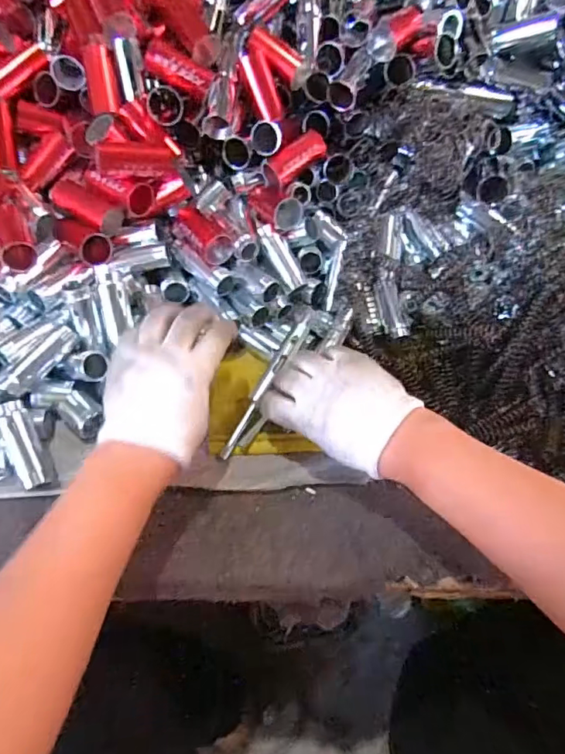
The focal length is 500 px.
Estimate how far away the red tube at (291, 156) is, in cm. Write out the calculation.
Opposite edges: (266, 181), (322, 137)
Physical size ≈ 7.0 cm
Size in pixels = sqrt((322 - 266)^2 + (181 - 137)^2) = 71 px
Distance = focal length * physical size / size in pixels = 500 * 7.0 / 71 = 49.3 cm
